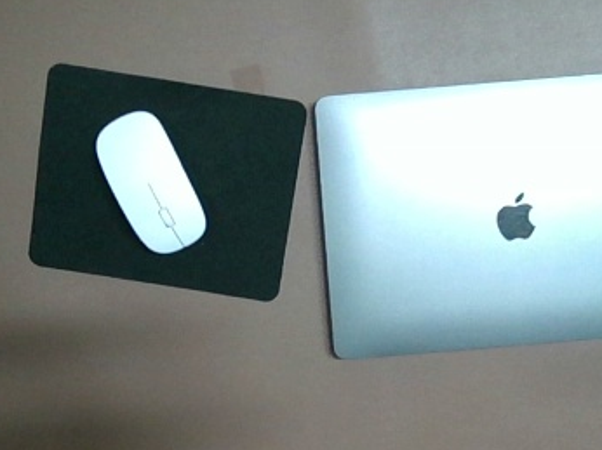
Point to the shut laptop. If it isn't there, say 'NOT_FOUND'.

(512, 212)

